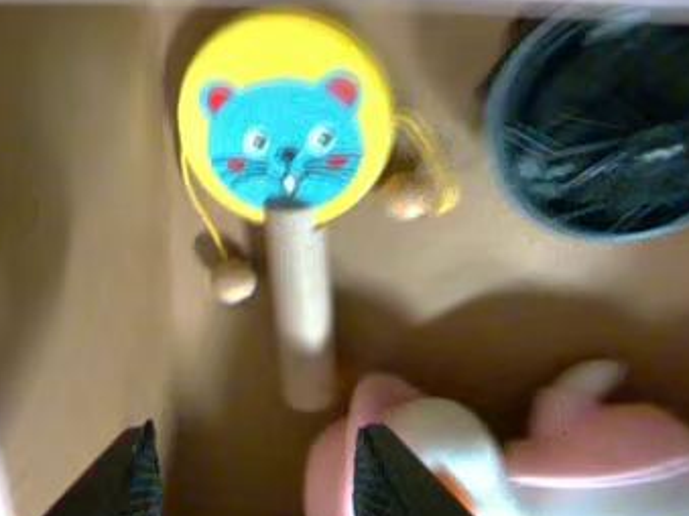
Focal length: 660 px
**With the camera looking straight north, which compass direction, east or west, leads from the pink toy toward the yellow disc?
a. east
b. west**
b

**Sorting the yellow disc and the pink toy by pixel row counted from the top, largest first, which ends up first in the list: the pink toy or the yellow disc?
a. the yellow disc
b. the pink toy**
b

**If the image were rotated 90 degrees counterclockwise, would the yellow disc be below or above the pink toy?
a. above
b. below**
b

